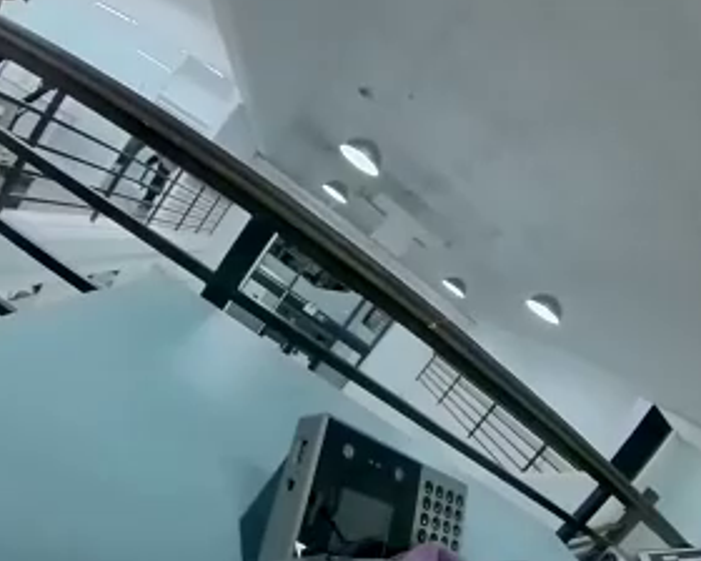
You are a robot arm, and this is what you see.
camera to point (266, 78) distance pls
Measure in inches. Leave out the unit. 164.3
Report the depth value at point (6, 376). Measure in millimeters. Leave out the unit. 198
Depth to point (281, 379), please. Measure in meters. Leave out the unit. 0.604
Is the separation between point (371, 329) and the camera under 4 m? nope
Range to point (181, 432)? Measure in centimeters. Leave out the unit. 29.5
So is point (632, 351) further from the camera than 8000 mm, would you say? nope
